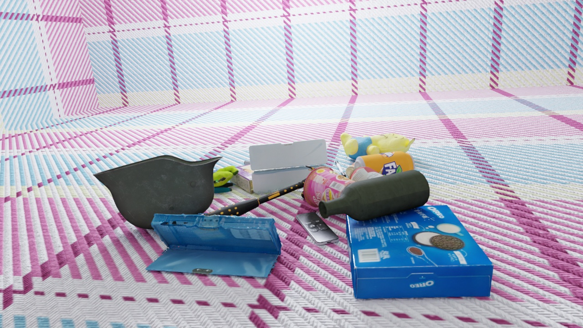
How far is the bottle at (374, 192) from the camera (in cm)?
75.2
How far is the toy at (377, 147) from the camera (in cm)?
131.2
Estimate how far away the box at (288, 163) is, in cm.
106.6
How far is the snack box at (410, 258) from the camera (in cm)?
70.6
